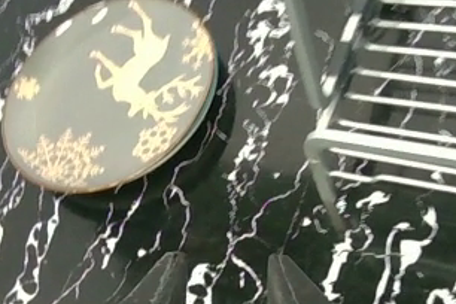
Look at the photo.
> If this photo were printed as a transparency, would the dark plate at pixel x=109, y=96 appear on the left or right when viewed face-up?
Left.
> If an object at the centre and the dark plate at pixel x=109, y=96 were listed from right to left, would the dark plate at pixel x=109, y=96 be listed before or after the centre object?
After.
